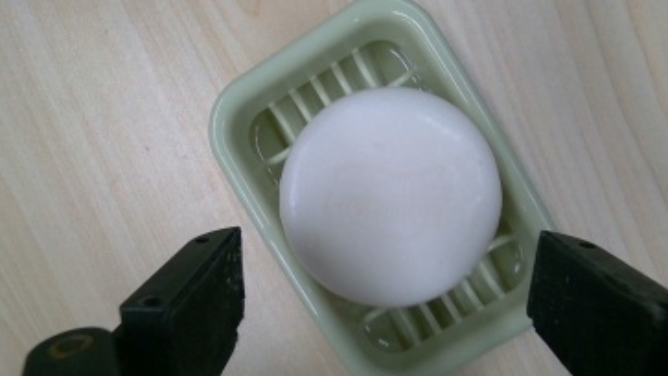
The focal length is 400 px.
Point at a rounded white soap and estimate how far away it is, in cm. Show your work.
Position in the image: (392, 196)
Edge pixels: (280, 198), (499, 198)
Apparent span = 499 - 280 = 219 px
True span ≈ 6.2 cm
Distance from the camera = focal length × true span / apparent span = 400 × 6.2 / 219 = 11.3 cm
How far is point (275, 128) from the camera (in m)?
0.156
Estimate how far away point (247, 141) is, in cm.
13.9
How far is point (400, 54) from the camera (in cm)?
15.2
